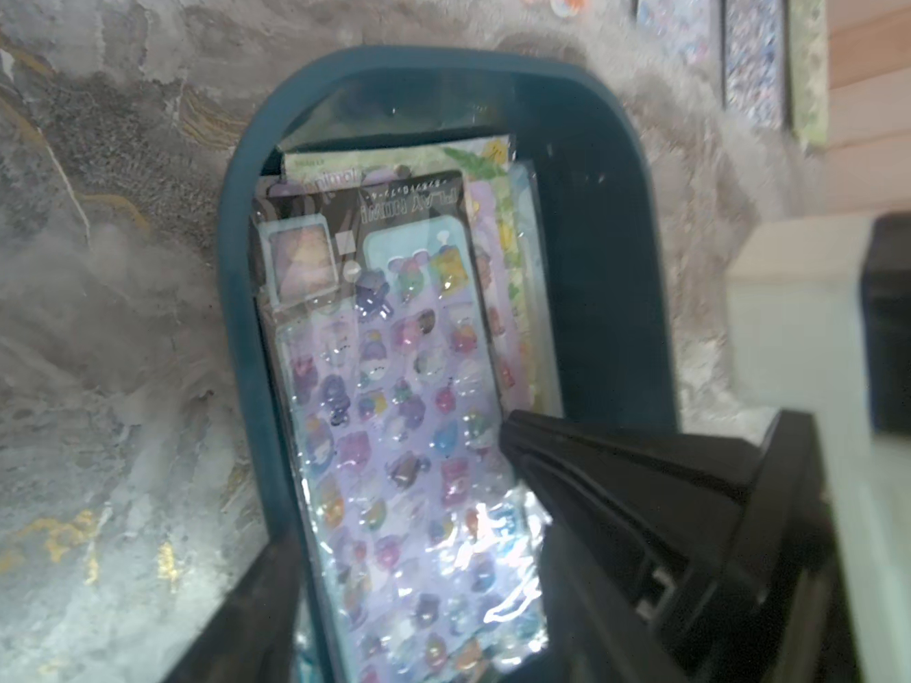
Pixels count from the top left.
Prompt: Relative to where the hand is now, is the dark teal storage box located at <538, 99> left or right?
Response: Right

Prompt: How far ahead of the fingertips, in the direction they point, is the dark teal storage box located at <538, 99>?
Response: 10.9 centimetres

